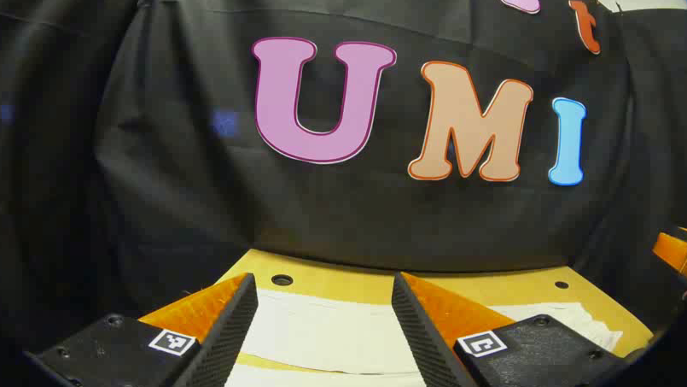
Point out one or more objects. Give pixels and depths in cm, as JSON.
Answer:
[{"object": "black cloth back wall", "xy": [184, 170], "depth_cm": 58.3}, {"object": "table", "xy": [329, 285], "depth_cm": 57.9}]

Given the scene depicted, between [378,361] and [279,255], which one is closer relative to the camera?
[378,361]

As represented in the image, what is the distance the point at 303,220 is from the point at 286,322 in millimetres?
272

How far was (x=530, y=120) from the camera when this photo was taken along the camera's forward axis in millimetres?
526

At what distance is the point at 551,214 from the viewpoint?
21.87 inches

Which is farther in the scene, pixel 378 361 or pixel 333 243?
pixel 333 243

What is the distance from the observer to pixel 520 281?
0.612 m

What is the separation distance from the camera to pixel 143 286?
0.653 m

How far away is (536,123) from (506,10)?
34.6cm

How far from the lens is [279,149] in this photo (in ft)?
1.851

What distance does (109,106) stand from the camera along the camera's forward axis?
19.07 inches

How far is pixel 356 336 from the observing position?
41.1 cm

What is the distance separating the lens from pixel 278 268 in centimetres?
62.9

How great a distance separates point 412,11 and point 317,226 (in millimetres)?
608

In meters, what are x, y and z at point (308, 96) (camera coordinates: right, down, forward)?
(-0.072, -0.229, 0.531)

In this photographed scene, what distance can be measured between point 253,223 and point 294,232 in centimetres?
10.5

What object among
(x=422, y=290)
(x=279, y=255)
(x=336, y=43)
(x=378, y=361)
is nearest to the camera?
(x=422, y=290)

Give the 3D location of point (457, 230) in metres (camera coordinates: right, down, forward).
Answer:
(0.280, 0.110, 0.633)
